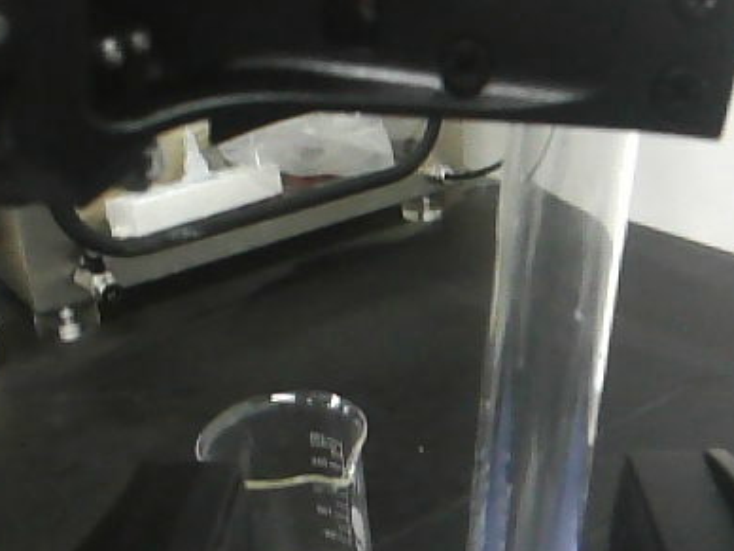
the surface at (706, 178) distance from lens (cm) = 85.7
the surface at (345, 222) camera distance (cm) = 99.6
distance camera to the surface at (678, 294) (cm) = 80.4
3D distance between the surface at (678, 294) and the surface at (292, 347) (cm) = 33.7
